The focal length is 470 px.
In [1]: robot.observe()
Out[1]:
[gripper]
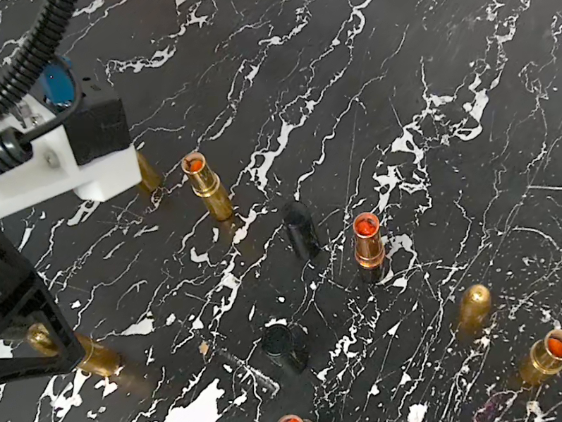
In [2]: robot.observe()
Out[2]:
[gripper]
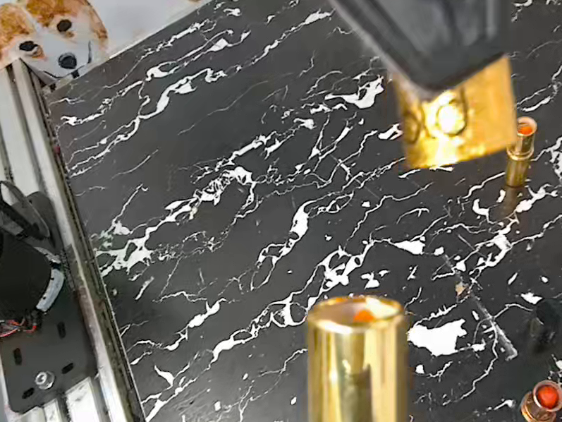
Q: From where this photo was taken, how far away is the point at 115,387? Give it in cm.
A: Around 39.0 cm
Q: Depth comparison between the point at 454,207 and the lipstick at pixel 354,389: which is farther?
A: The point at 454,207
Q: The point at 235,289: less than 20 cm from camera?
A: No
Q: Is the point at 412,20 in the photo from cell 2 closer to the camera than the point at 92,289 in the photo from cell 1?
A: Yes
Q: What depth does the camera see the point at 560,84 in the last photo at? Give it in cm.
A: Around 39.7 cm
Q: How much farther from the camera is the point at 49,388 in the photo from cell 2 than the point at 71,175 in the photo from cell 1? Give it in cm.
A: 15.5 cm
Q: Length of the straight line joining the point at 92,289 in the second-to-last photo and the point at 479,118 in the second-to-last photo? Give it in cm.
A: Around 32.2 cm
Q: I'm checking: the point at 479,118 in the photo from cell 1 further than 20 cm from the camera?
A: Yes
